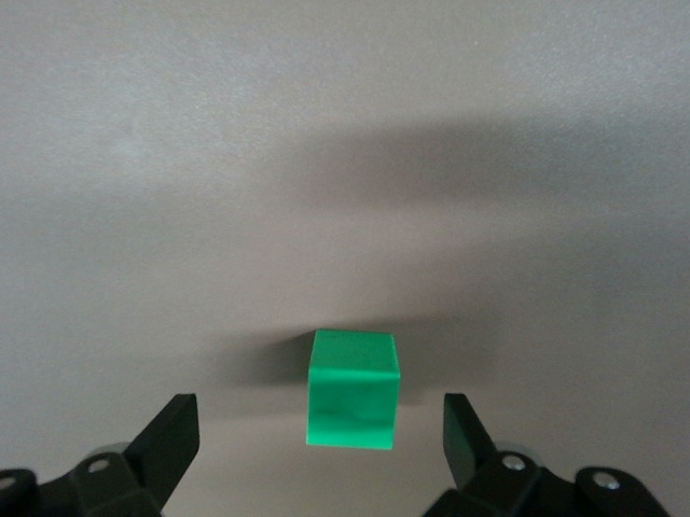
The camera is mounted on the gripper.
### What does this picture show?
A robot gripper's two black fingers are on either side of a green block on a plain grey surface.

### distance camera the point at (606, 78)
Around 16.1 centimeters.

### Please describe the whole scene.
A green block sits on a plain greyish surface, with soft shadows spreading across it. Two black gripper fingers reach in from the bottom left and bottom right corners, on either side of the block.

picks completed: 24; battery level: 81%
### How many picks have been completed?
24 picks

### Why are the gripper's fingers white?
The gripper's fingers are actually black, not white.

